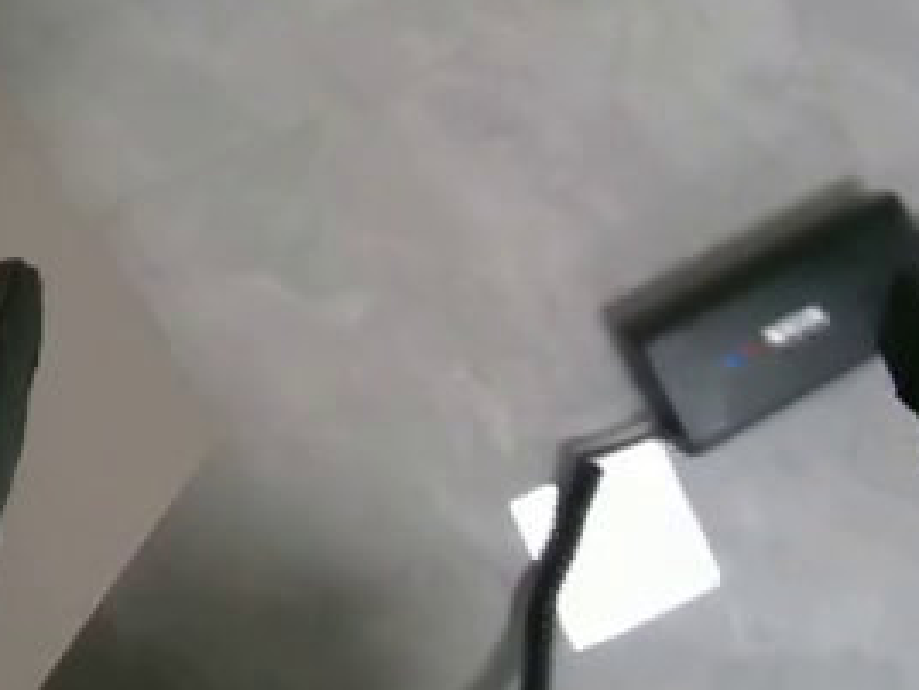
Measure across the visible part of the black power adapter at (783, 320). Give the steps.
True size ≈ 10.7 cm
Edge pixels: (741, 241), (819, 386)
Size in pixels = √((819 - 741)² + (386 - 241)²) = 165 px
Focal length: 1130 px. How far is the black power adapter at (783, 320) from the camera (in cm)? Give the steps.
Depth = focal length × true size / size in pixels = 1130 × 10.7 / 165 = 73.3 cm
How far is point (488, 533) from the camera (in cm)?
74.7
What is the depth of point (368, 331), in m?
0.74
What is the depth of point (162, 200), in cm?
74.2
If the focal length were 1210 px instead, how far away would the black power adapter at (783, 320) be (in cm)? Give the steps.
Depth = focal length × true size / size in pixels = 1210 × 10.7 / 165 = 78.5 cm
